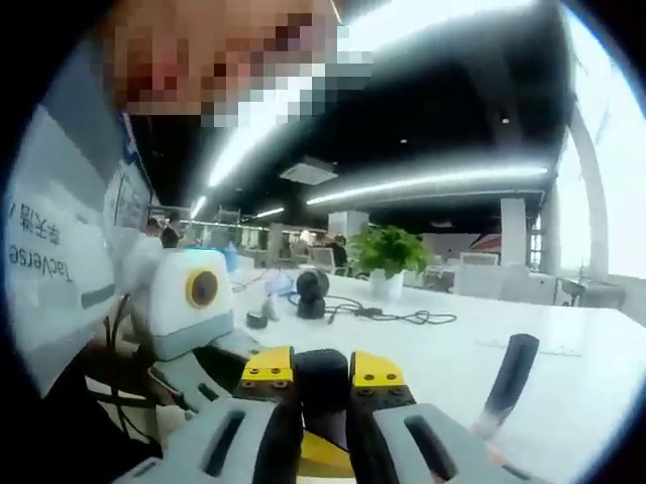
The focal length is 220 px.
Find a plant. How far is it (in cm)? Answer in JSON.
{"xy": [389, 249], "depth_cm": 85.2}
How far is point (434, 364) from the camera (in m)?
0.325
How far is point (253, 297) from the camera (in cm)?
76.2
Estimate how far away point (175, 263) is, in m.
0.105
